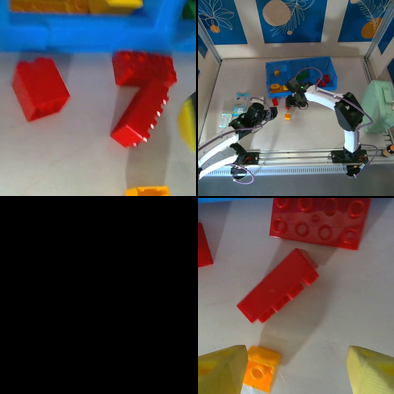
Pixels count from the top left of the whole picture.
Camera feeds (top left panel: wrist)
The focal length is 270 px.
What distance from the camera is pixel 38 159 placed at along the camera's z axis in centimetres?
21.0

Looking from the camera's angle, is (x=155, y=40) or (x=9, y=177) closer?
(x=9, y=177)

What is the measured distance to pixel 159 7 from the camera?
0.238 metres

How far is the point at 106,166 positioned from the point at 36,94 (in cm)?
8.9

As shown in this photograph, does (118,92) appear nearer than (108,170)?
No

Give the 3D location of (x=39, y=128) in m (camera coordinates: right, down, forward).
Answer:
(-0.050, 0.026, 0.221)

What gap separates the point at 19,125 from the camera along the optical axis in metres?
0.215

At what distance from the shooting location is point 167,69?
28.4cm

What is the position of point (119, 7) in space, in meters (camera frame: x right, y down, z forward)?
(0.020, -0.083, 0.252)

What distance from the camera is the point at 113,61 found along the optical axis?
28.2 centimetres

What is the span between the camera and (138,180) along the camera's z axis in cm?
23.8

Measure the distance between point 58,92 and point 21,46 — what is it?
5.4 cm

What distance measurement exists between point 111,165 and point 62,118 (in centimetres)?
6.0

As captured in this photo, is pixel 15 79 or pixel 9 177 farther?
pixel 15 79

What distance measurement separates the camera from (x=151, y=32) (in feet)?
0.833

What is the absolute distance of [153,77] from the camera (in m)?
0.273

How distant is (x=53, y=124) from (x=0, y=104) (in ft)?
0.154

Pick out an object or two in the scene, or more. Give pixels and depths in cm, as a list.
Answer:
- tray [65, 36]: 23.5 cm
- chunky red brick [39, 88]: 20.3 cm
- flat red brick [144, 66]: 27.3 cm
- long red brick [141, 113]: 23.2 cm
